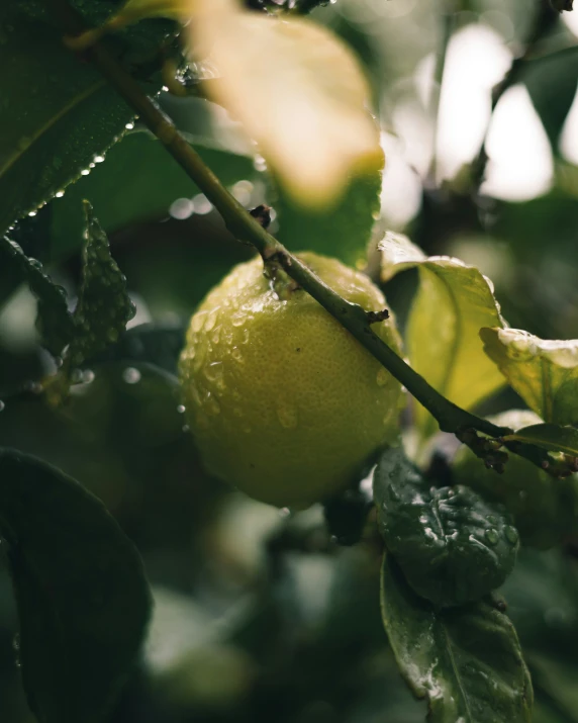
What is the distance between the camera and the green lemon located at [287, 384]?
approximately 28.1 centimetres
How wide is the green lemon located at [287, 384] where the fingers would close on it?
approximately 6.6 centimetres
